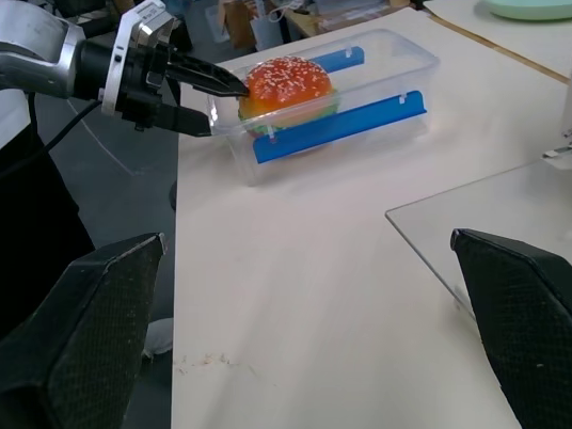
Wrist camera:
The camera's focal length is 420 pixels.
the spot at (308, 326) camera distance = 246 millimeters
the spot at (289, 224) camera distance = 325 millimeters
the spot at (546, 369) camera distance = 67 millimeters
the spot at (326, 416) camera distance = 202 millimeters
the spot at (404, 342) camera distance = 221 millimeters
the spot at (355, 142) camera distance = 395 millimeters
